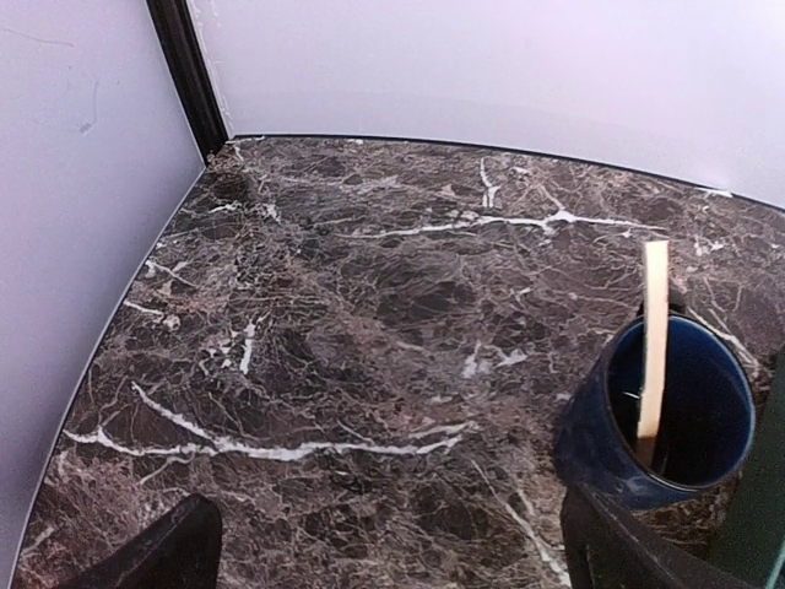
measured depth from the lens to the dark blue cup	17 cm
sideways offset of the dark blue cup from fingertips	Right 17 cm
